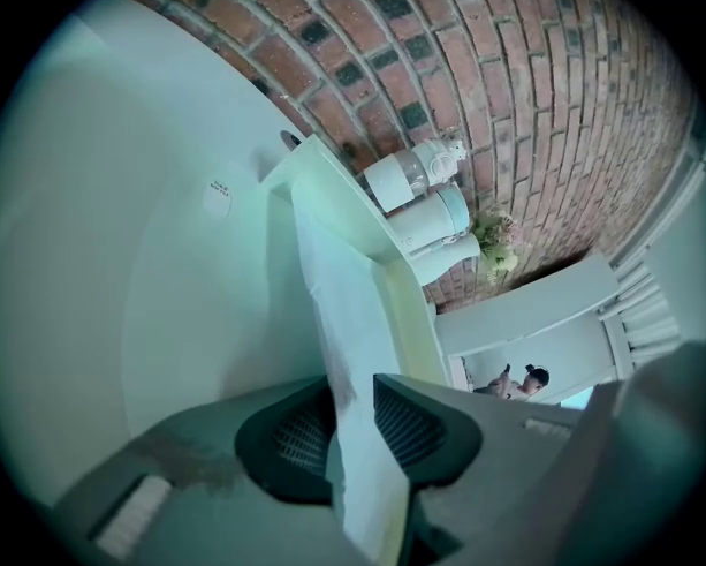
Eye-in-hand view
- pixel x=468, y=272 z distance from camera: 68.0 centimeters
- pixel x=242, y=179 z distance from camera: 9.7 centimeters
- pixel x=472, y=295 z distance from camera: 91.2 centimeters
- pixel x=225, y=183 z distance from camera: 8.4 centimeters
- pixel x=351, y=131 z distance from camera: 24.2 centimeters
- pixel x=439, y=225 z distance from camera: 27.6 centimeters
